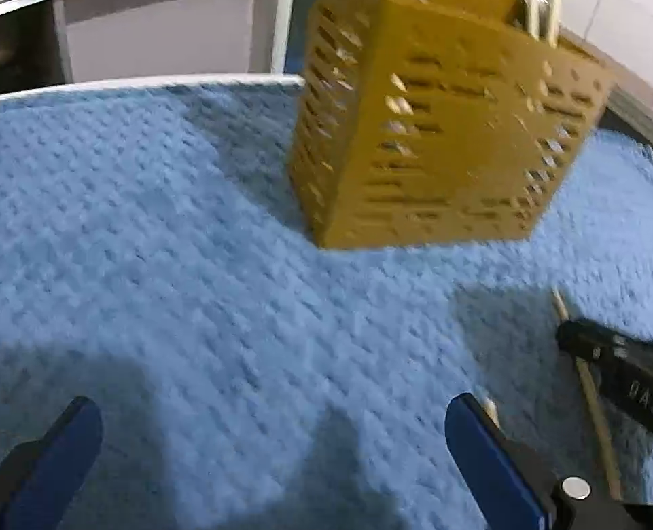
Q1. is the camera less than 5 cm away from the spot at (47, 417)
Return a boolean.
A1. False

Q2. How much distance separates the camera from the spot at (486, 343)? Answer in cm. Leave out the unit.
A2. 19.6

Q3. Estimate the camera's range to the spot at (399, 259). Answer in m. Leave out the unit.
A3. 0.220

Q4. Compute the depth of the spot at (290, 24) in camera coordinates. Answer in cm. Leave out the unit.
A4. 107.4

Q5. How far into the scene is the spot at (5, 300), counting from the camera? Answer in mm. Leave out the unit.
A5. 152

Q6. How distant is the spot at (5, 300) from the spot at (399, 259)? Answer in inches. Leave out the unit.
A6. 7.8

